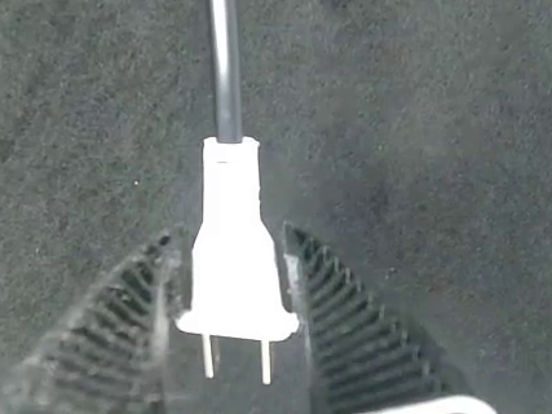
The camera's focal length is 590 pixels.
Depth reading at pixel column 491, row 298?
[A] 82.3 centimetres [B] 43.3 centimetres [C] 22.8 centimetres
C
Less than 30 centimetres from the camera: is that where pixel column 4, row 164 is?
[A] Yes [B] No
A
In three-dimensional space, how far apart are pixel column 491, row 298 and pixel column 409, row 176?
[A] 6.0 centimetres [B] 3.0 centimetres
A
